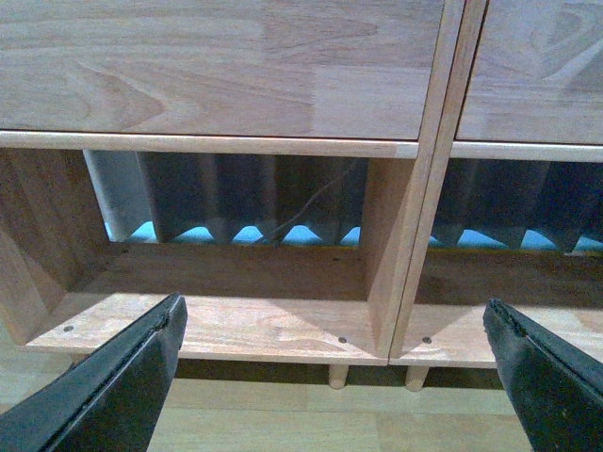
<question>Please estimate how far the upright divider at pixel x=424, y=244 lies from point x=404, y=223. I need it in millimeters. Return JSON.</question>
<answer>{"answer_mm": 45}</answer>
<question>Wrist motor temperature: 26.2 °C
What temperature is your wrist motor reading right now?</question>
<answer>My wrist motor is reading 26.2 °C.</answer>
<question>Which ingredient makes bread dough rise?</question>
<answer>Yeast</answer>
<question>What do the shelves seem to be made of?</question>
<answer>They seem to be made of light-coloured wood.</answer>
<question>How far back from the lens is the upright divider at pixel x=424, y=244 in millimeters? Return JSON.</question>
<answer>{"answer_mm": 470}</answer>
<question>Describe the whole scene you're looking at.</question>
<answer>A wooden shelving unit stands ahead, with open, empty compartments at the bottom and flat wooden panels above them. Dark, pleated material hangs behind the compartments, with bright blue showing beneath its edge. Black gripper fingers reach in from the lower left and right corners.</answer>
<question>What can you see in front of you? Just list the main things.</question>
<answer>Wooden shelving, a dark pleated curtain, a floor, two black gripper fingers</answer>
